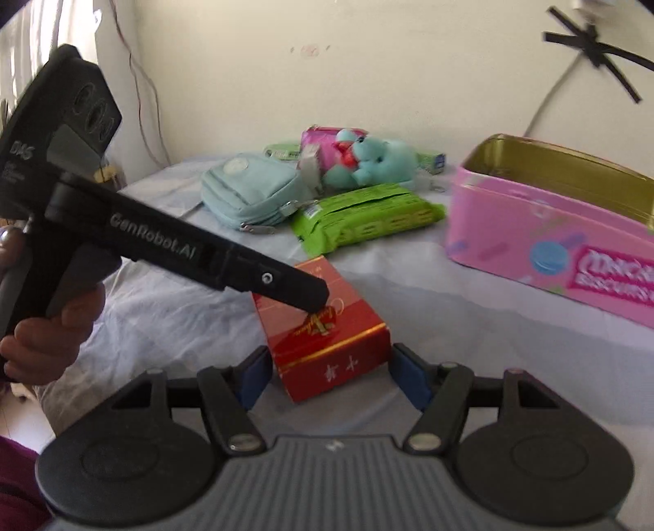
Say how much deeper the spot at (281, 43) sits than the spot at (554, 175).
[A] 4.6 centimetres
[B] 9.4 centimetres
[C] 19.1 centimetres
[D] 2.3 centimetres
B
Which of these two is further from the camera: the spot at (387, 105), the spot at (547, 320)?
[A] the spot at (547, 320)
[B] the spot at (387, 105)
B
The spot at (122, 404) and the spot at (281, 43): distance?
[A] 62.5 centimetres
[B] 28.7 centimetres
A
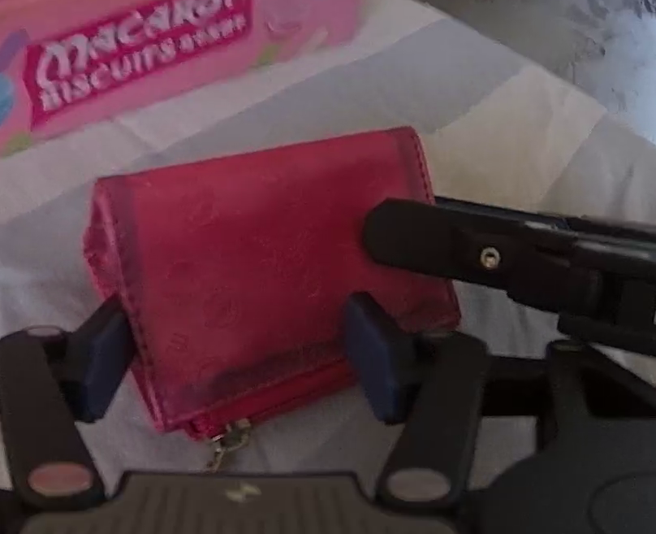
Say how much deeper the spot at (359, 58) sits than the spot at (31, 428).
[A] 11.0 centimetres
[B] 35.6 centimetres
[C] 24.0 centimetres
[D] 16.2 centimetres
C
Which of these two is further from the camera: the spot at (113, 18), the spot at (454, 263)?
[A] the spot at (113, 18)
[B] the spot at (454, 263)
A
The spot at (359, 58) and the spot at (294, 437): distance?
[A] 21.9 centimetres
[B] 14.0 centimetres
A
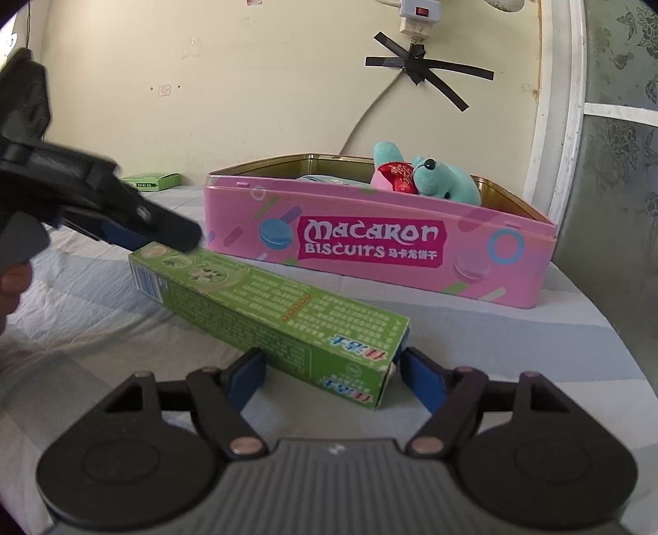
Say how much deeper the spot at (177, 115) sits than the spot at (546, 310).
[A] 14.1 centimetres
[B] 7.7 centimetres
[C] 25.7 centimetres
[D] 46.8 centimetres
C
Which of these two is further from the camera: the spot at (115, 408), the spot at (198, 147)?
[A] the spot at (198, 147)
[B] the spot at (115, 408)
A
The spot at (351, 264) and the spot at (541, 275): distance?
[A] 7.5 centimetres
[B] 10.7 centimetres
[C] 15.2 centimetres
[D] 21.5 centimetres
C
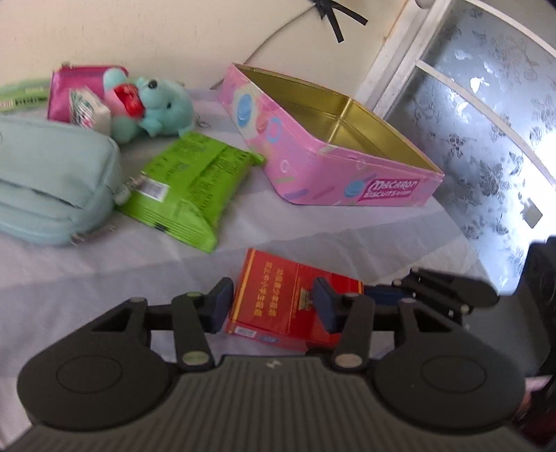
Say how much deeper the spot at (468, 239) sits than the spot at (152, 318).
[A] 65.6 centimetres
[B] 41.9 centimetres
B
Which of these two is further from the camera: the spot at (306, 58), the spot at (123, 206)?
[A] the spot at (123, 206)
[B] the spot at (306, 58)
B
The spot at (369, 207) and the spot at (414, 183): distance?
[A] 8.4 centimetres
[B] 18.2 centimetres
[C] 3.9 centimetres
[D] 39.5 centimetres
A
